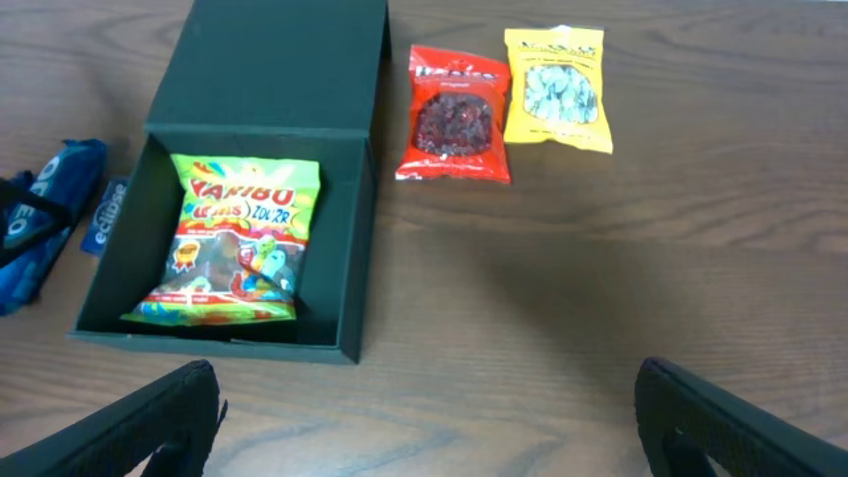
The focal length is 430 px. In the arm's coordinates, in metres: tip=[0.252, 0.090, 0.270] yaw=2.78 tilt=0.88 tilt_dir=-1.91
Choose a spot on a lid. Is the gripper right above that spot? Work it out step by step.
Lid: pixel (272, 72)
Going straight down, the gripper lands at: (430, 429)
Error right in the image ≈ -0.145 m
Error up in the image ≈ 0.299 m
Image right, in the arm's axes = (cos(yaw), sin(yaw)) = (cos(2.78), sin(2.78)) = (-0.935, 0.354)
Image up, in the arm's axes = (-sin(yaw), cos(yaw)) = (-0.354, -0.935)
Move = error right × image right + error up × image up = -0.145 × (-0.935, 0.354) + 0.299 × (-0.354, -0.935) = (0.030, -0.331) m
Goal = tip + move = (0.252, 0.090) + (0.030, -0.331) = (0.282, -0.241) m
Length of the move = √(0.030² + (-0.331)²) = 0.332 m
Lined up (within 0.02 m)? 0.332 ≥ 0.02, so no
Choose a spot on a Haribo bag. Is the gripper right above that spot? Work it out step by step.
Haribo bag: pixel (240, 243)
Going straight down, the gripper lands at: (430, 429)
Error right in the image ≈ -0.174 m
Error up in the image ≈ 0.154 m
Image right, in the arm's axes = (cos(yaw), sin(yaw)) = (cos(2.78), sin(2.78)) = (-0.935, 0.354)
Image up, in the arm's axes = (-sin(yaw), cos(yaw)) = (-0.354, -0.935)
Move = error right × image right + error up × image up = -0.174 × (-0.935, 0.354) + 0.154 × (-0.354, -0.935) = (0.108, -0.206) m
Goal = tip + move = (0.252, 0.090) + (0.108, -0.206) = (0.360, -0.116) m
Length of the move = √(0.108² + (-0.206)²) = 0.233 m
Lined up (within 0.02 m)? 0.233 ≥ 0.02, so no
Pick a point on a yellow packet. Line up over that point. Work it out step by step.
Yellow packet: pixel (558, 113)
Going straight down, the gripper lands at: (430, 429)
Error right in the image ≈ 0.134 m
Error up in the image ≈ 0.300 m
Image right, in the arm's axes = (cos(yaw), sin(yaw)) = (cos(2.78), sin(2.78)) = (-0.935, 0.354)
Image up, in the arm's axes = (-sin(yaw), cos(yaw)) = (-0.354, -0.935)
Move = error right × image right + error up × image up = 0.134 × (-0.935, 0.354) + 0.300 × (-0.354, -0.935) = (-0.231, -0.233) m
Goal = tip + move = (0.252, 0.090) + (-0.231, -0.233) = (0.021, -0.143) m
Length of the move = √((-0.231)² + (-0.233)²) = 0.328 m
Lined up before moving (within 0.02 m)? 0.328 ≥ 0.02, so no
